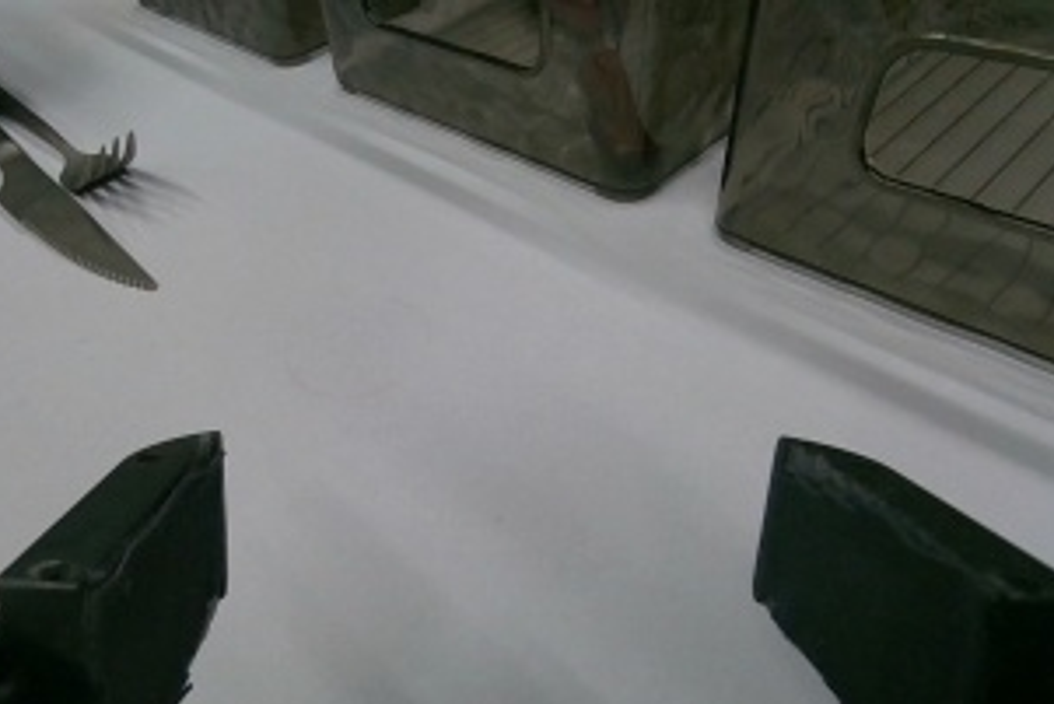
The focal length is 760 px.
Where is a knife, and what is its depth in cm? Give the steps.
Position in the image: (33, 197)
Edges: (22, 225), (62, 186)
Span in pixels = √((62 - 22)² + (225 - 186)²) = 56 px
Physical span ≈ 2.1 cm
Depth = focal length · physical span / span in pixels = 760 · 2.1 / 56 = 28.5 cm
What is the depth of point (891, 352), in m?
0.175
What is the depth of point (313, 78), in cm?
31.5
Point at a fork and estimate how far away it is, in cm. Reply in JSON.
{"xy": [92, 166], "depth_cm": 28.2}
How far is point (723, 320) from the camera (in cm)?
18.9
